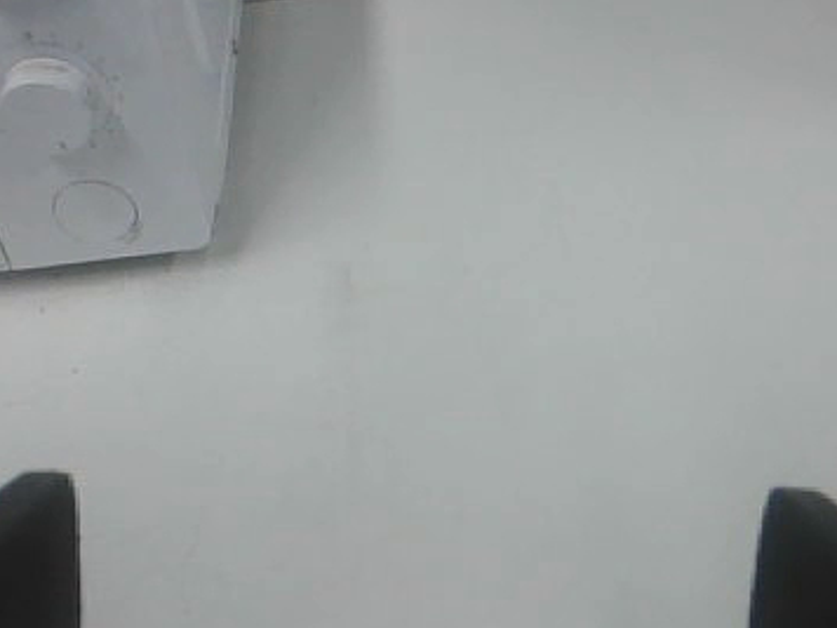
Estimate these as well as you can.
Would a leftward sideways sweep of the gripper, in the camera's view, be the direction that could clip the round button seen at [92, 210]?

yes

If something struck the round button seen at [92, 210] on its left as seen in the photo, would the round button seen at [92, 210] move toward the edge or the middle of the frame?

the middle

